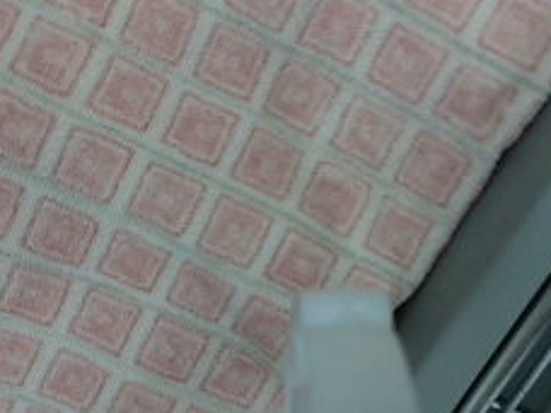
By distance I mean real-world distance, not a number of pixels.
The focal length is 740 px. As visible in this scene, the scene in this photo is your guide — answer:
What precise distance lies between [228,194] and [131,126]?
0.109 feet

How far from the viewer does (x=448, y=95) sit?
0.207 metres

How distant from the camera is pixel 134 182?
209 millimetres

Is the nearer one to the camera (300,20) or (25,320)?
(300,20)

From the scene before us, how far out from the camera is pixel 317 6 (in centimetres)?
20.1

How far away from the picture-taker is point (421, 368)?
0.667 feet

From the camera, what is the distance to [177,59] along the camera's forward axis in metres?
0.207

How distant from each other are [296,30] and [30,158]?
0.266 ft

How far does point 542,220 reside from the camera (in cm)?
19.0

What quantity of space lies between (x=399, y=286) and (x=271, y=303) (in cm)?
3.8

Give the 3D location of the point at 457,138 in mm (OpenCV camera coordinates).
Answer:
(51, -19, 208)

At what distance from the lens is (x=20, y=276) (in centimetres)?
21.7

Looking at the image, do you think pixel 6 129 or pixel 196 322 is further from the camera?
pixel 196 322

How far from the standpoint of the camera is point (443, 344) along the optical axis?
20.1 cm

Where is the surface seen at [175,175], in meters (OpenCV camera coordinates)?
(-0.028, -0.009, 0.210)

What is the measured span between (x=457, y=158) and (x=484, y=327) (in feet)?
0.156

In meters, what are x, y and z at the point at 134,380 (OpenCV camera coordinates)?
(-0.044, 0.054, 0.229)

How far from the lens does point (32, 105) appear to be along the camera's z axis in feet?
0.665

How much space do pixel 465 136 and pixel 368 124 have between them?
2.7 centimetres

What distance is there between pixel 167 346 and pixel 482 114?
11.5cm
